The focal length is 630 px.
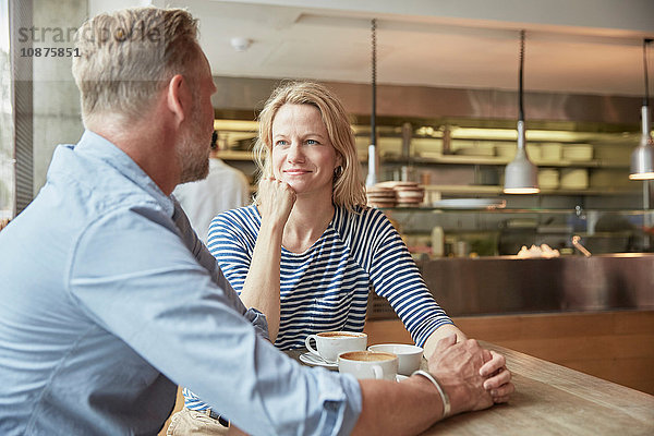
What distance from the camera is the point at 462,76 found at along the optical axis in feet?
17.4

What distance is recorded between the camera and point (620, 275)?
127 inches

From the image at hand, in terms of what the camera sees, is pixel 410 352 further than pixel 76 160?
Yes

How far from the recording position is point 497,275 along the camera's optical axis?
3049 millimetres

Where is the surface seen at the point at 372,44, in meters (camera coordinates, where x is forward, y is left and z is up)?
(4.25, -0.31, 1.17)

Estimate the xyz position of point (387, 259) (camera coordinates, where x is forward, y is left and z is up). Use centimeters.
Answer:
(173, -17, -12)

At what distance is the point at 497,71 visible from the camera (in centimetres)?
509

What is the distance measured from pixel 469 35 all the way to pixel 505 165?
9.56 feet

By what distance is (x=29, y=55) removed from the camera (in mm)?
1612

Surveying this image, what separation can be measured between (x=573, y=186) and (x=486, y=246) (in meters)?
1.81

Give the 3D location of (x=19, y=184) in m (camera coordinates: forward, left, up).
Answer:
(1.66, 0.81, 0.09)

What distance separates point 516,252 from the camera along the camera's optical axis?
3.59 m

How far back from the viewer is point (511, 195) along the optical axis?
22.7 ft

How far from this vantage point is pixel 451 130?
6.46 metres

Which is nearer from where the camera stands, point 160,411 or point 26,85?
point 160,411

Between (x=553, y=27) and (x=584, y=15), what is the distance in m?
0.19

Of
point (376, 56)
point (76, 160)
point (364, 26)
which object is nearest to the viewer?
point (76, 160)

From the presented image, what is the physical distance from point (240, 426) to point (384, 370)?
0.32 meters

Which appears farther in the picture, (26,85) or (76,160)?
(26,85)

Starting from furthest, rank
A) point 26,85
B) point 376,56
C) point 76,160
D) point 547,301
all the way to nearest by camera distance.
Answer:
point 376,56, point 547,301, point 26,85, point 76,160

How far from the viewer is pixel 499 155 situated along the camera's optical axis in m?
6.65

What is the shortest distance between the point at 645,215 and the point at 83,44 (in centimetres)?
509

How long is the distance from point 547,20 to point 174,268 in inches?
135
